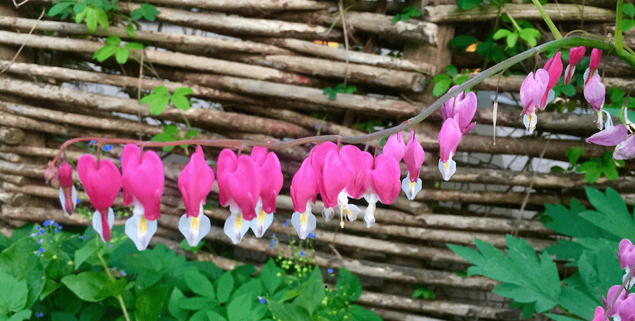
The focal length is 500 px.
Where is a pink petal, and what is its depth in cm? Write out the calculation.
Position in the image: (195, 182)
Edges: (191, 215), (200, 146)
Span in the image = √((200 − 191)² + (215 − 146)²) = 70 px
Physical span ≈ 2.7 cm
Depth = focal length × physical span / span in the image = 500 × 2.7 / 70 = 19.3 cm
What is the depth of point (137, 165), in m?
0.191
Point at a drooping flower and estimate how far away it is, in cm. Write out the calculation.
Position in the image: (142, 195)
Edges: (140, 150), (142, 249)
Span in the image = √((142 − 140)² + (249 − 150)²) = 99 px
Physical span ≈ 3.8 cm
Depth = focal length × physical span / span in the image = 500 × 3.8 / 99 = 19.2 cm
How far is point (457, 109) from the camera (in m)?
0.204
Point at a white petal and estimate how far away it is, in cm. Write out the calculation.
Position in the image: (140, 230)
Edges: (135, 206), (145, 248)
Span in the image = √((145 − 135)² + (248 − 206)²) = 43 px
Physical span ≈ 1.7 cm
Depth = focal length × physical span / span in the image = 500 × 1.7 / 43 = 19.8 cm
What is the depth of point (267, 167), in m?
0.199
